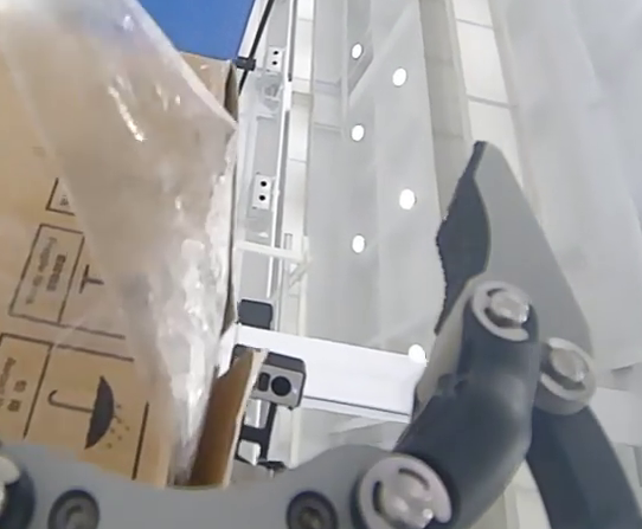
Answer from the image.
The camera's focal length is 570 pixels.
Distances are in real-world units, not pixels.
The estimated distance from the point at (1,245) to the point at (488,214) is 0.16 meters.
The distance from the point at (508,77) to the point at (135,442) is 6.86 meters.
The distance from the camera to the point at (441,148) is 6.54 meters.
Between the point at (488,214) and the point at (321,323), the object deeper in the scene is the point at (321,323).
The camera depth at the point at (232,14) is 2.77 meters.
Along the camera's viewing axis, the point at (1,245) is 0.19 meters out.
